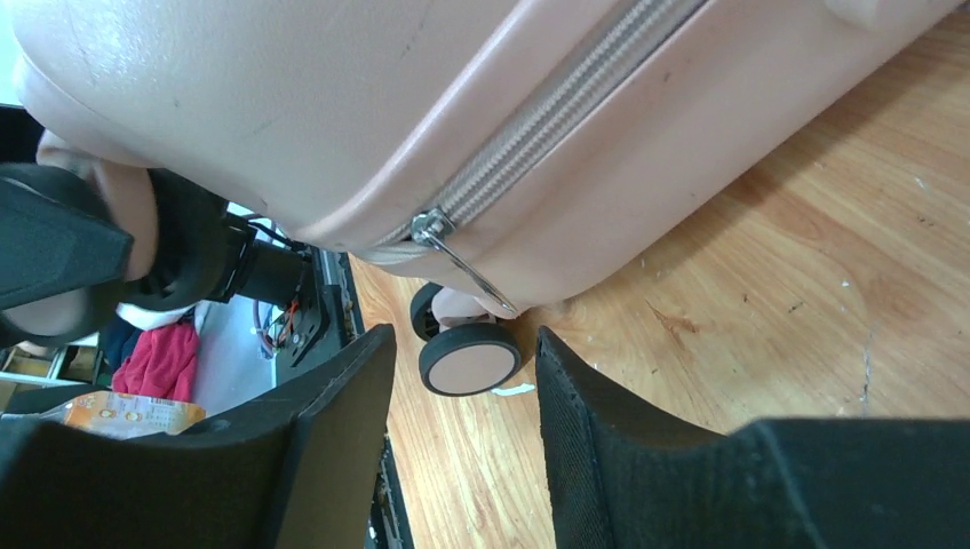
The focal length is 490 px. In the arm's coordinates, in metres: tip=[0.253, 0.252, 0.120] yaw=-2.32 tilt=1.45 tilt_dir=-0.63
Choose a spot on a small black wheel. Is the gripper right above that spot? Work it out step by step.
Small black wheel: pixel (426, 326)
Where the gripper would land: (637, 405)
Error right in the picture ~ -0.095 m
Error up in the picture ~ 0.054 m
Picture right, in the arm's axes = (cos(yaw), sin(yaw)) = (cos(-2.32), sin(-2.32)) = (-0.681, -0.732)
Picture up, in the arm's axes = (-sin(yaw), cos(yaw)) = (0.732, -0.681)
Move = error right * picture right + error up * picture up = -0.095 * (-0.681, -0.732) + 0.054 * (0.732, -0.681) = (0.104, 0.033) m
New position = tip + move = (0.253, 0.252) + (0.104, 0.033) = (0.357, 0.285) m
Length of the move = sqrt(0.104**2 + 0.033**2) = 0.109 m
Lined up (within 0.02 m)? 0.109 >= 0.02, so no
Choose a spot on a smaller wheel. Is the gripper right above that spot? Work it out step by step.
Smaller wheel: pixel (469, 359)
Where the gripper would land: (637, 405)
Error right in the picture ~ -0.067 m
Error up in the picture ~ 0.029 m
Picture right, in the arm's axes = (cos(yaw), sin(yaw)) = (cos(-2.32), sin(-2.32)) = (-0.681, -0.732)
Picture up, in the arm's axes = (-sin(yaw), cos(yaw)) = (0.732, -0.681)
Move = error right * picture right + error up * picture up = -0.067 * (-0.681, -0.732) + 0.029 * (0.732, -0.681) = (0.067, 0.029) m
New position = tip + move = (0.253, 0.252) + (0.067, 0.029) = (0.320, 0.281) m
Length of the move = sqrt(0.067**2 + 0.029**2) = 0.073 m
Lined up (within 0.02 m)? 0.073 >= 0.02, so no
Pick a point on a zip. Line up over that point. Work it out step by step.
Zip: pixel (567, 97)
Where the gripper would land: (637, 405)
Error right in the picture ~ 0.058 m, ignoring height (the point only appears left of the landing spot because of the viewpoint)
Error up in the picture ~ 0.043 m
Picture right, in the arm's axes = (cos(yaw), sin(yaw)) = (cos(-2.32), sin(-2.32)) = (-0.681, -0.732)
Picture up, in the arm's axes = (-sin(yaw), cos(yaw)) = (0.732, -0.681)
Move = error right * picture right + error up * picture up = 0.058 * (-0.681, -0.732) + 0.043 * (0.732, -0.681) = (-0.008, -0.072) m
New position = tip + move = (0.253, 0.252) + (-0.008, -0.072) = (0.245, 0.180) m
Length of the move = sqrt((-0.008)**2 + (-0.072)**2) = 0.072 m
Lined up already (within 0.02 m)? 0.072 >= 0.02, so no
